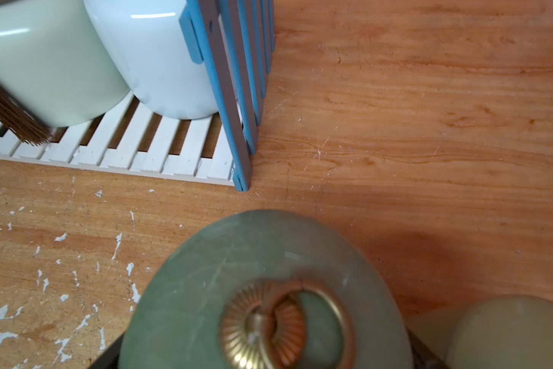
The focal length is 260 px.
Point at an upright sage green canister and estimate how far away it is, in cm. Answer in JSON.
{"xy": [245, 276], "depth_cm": 7.0}
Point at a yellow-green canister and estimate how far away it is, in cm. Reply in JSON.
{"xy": [525, 347], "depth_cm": 9.3}
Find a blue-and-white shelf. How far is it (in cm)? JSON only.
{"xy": [150, 152], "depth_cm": 24.3}
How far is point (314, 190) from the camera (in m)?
0.232
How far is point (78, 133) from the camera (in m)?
0.257
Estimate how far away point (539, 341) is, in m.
0.093
